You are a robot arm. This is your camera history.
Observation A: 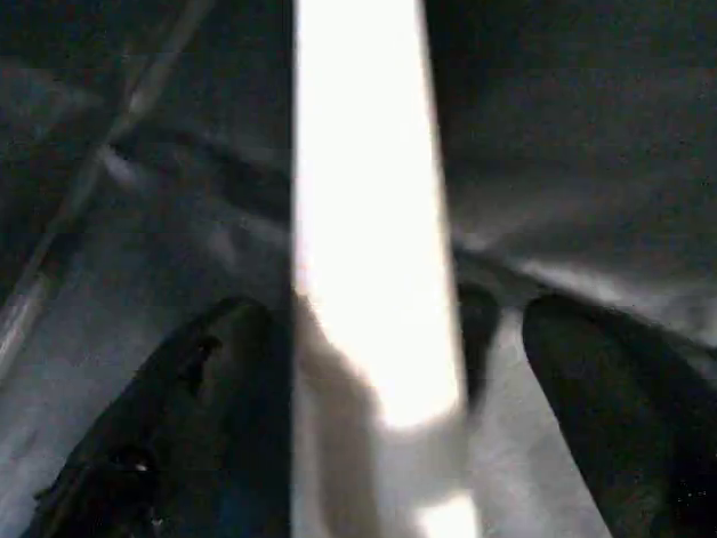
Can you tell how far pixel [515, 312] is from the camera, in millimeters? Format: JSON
{"answer_mm": 133}

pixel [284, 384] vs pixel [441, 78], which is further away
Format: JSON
{"answer": "pixel [441, 78]"}

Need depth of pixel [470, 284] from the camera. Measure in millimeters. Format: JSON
{"answer_mm": 134}

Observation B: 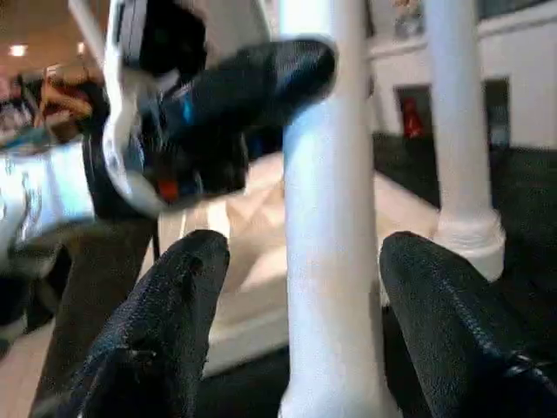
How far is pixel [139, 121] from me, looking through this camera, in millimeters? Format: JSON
{"answer_mm": 168}

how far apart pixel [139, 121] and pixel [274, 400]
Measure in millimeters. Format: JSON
{"answer_mm": 238}

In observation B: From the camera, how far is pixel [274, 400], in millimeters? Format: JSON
{"answer_mm": 280}

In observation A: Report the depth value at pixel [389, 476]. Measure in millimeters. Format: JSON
{"answer_mm": 75}

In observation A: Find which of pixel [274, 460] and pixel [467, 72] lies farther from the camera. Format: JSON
{"answer": "pixel [467, 72]"}

